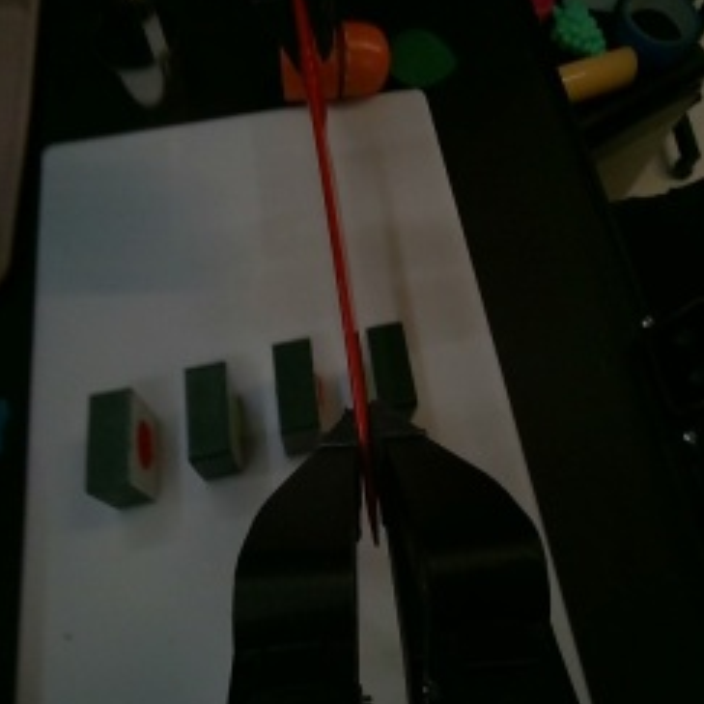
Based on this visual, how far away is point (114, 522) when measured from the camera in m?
0.209

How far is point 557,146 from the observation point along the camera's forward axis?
298 millimetres

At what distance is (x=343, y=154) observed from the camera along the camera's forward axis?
28.5 centimetres

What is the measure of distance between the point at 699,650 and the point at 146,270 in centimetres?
31.5

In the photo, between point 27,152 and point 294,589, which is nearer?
point 294,589

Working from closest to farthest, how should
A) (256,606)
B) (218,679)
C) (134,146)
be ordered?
(256,606)
(218,679)
(134,146)

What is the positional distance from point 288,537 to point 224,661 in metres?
0.148

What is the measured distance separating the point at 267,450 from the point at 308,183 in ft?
0.417

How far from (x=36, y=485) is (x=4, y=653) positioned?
54 millimetres

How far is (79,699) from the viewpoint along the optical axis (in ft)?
0.616

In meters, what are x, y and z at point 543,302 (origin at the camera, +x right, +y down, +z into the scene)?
(0.112, -0.022, 0.260)

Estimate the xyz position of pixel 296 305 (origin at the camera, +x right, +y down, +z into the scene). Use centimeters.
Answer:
(-3.1, -1.9, 25.0)

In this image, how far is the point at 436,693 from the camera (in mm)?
70

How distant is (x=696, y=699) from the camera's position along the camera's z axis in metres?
0.202

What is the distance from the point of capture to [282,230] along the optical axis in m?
0.264

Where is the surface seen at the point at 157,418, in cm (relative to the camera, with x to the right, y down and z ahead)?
(-9.8, 2.5, 22.5)

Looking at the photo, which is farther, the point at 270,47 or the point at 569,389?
the point at 270,47

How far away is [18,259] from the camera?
9.92 inches

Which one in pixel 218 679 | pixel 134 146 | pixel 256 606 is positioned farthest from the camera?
pixel 134 146

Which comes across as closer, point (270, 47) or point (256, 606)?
point (256, 606)

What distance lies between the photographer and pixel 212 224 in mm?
261

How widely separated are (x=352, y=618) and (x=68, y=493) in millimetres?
197

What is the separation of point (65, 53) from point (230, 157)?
13.5cm
